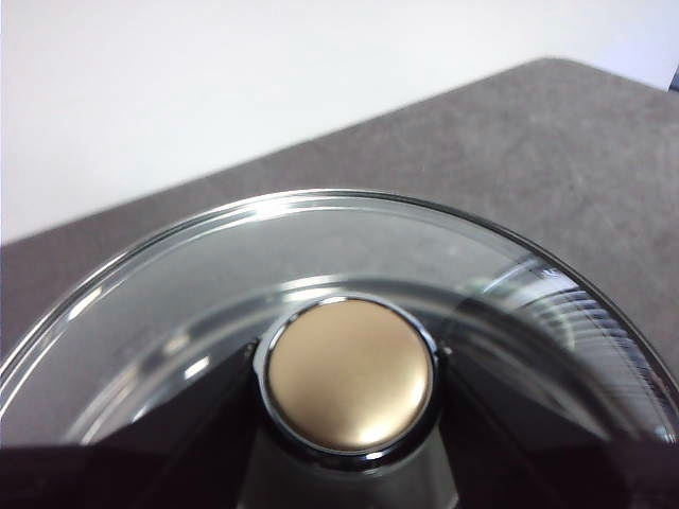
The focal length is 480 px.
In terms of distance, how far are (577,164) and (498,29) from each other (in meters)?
0.31

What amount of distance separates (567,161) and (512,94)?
0.21 meters

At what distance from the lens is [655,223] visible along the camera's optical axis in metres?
0.52

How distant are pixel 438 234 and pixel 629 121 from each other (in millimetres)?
642

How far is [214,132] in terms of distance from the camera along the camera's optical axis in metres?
0.58

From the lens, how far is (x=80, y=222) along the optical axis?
534 millimetres

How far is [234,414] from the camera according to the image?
10.1cm

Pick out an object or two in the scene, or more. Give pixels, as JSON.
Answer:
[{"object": "glass lid", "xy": [318, 244]}]

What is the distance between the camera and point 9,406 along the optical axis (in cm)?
14.7

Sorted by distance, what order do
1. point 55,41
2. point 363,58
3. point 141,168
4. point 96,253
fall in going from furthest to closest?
1. point 363,58
2. point 141,168
3. point 96,253
4. point 55,41

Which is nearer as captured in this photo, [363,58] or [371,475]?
[371,475]

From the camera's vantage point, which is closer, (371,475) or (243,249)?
(371,475)

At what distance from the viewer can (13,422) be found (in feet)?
0.48

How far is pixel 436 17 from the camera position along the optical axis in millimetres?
689

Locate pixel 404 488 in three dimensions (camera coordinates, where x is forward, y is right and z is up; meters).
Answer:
(0.116, 0.014, -0.056)

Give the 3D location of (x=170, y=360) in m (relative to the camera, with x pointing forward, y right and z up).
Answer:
(0.172, -0.063, -0.037)

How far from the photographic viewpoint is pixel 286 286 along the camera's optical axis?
19.2cm

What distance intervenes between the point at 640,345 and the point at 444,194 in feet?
1.35
